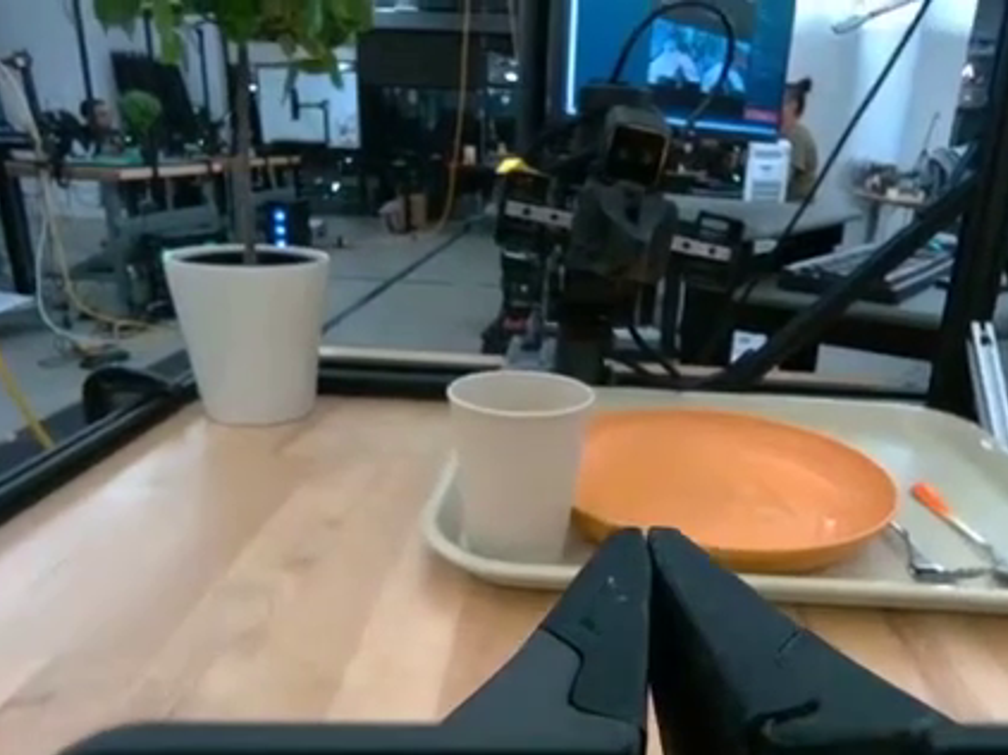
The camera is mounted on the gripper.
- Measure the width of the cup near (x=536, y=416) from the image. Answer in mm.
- My estimate is 67 mm.
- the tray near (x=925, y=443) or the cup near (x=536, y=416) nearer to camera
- It looks like the cup is nearer.
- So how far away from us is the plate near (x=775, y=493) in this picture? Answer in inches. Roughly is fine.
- Around 22 in.
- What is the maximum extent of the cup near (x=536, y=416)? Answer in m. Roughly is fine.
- 0.11 m or so.
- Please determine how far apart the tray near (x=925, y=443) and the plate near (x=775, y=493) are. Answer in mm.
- Close to 214 mm.
